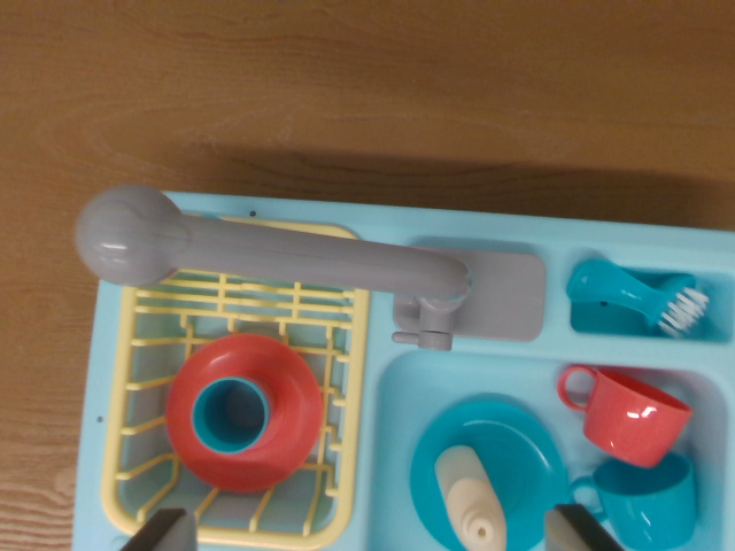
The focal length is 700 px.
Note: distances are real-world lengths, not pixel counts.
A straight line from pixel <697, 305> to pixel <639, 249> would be 0.05 meters long.
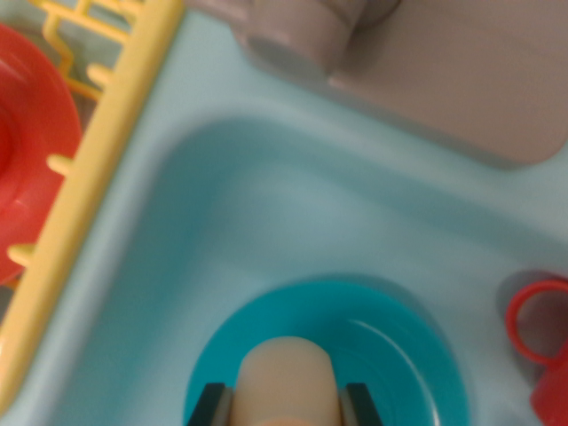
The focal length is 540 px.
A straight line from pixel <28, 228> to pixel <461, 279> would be 0.15 meters long.
